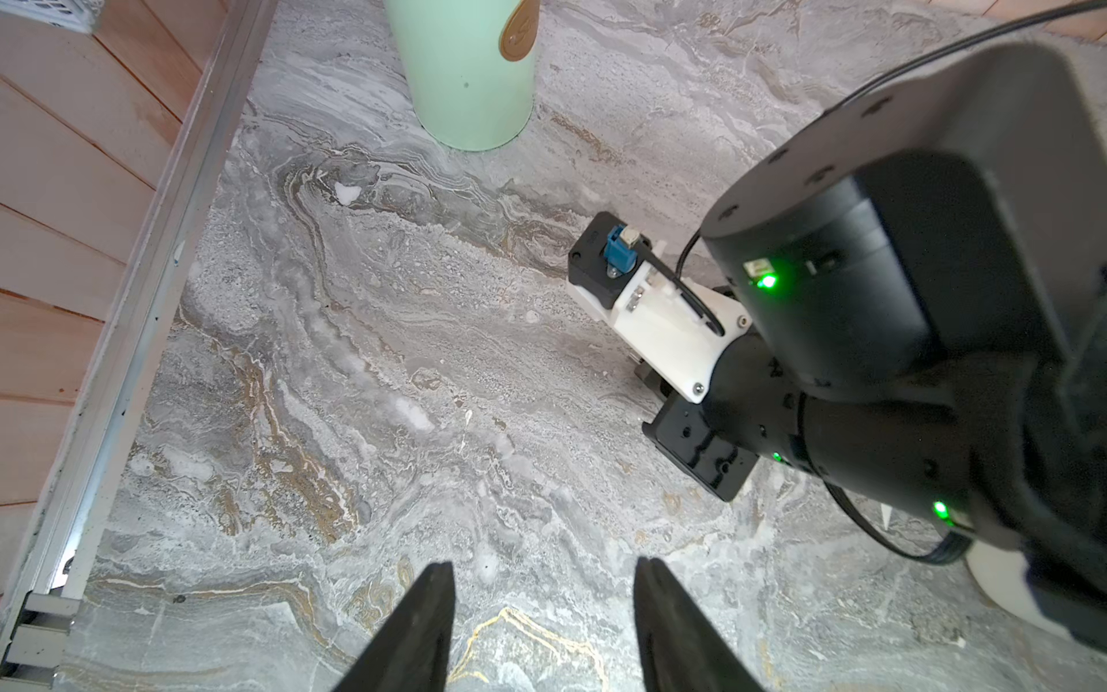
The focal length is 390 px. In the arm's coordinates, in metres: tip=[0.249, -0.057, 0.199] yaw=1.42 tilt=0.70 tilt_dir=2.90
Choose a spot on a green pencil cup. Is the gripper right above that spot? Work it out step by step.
Green pencil cup: at (463, 41)
Where the gripper would land: (524, 491)
Offset right in the picture ≈ -0.043 m
Offset up in the picture ≈ 0.261 m
Picture right, in the arm's axes = (cos(yaw), sin(yaw)) = (cos(1.42), sin(1.42)) = (0.150, 0.989)
Picture up, in the arm's axes = (-sin(yaw), cos(yaw)) = (-0.989, 0.150)
Move = offset right × picture right + offset up × picture up = -0.043 × (0.150, 0.989) + 0.261 × (-0.989, 0.150) = (-0.265, -0.003) m
Goal = tip + move = (0.249, -0.057) + (-0.265, -0.003) = (-0.016, -0.060) m
Length of the move = √((-0.265)² + (-0.003)²) = 0.265 m
Lined up (within 0.02 m)? 0.265 ≥ 0.02, so no
